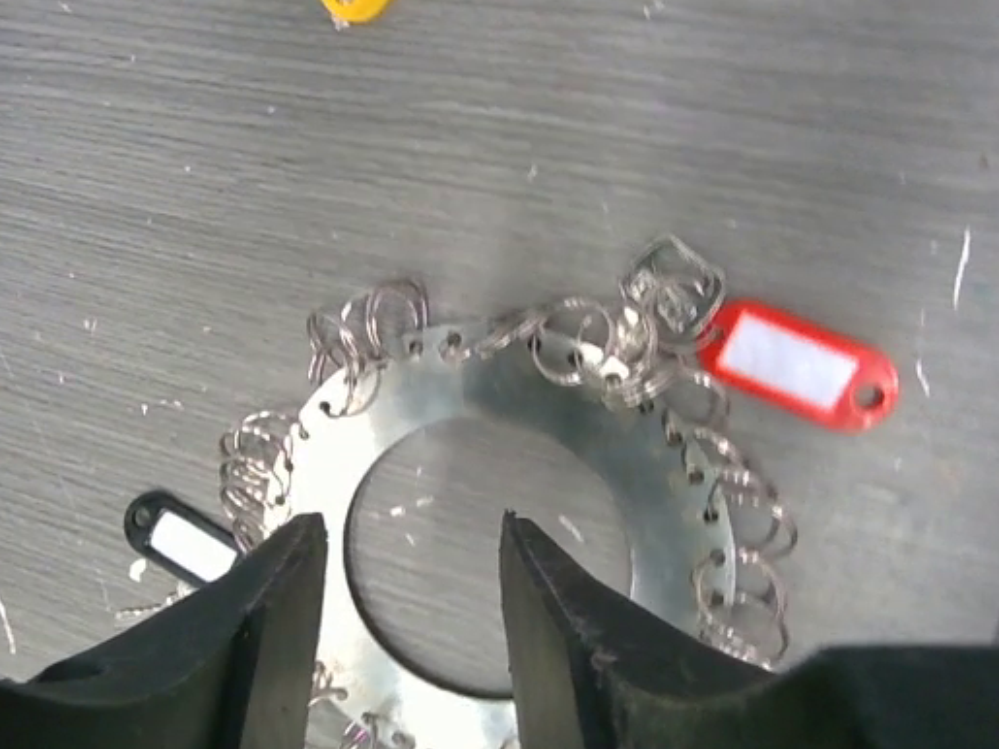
<question>Someone named the side of the yellow key at (x=365, y=0) that the red-tagged key at (x=831, y=379) is on and got it wrong. Which side did they name, left or right?</question>
<answer>left</answer>
<question>In the camera's view, which way would the yellow key at (x=365, y=0) need to slide to line up with the red-tagged key at (x=831, y=379): right or left?</question>
<answer>right</answer>
<question>If objects in the photo were listed from top to bottom, which of the red-tagged key at (x=831, y=379) or the yellow key at (x=365, y=0) would come later?</question>
<answer>the red-tagged key</answer>
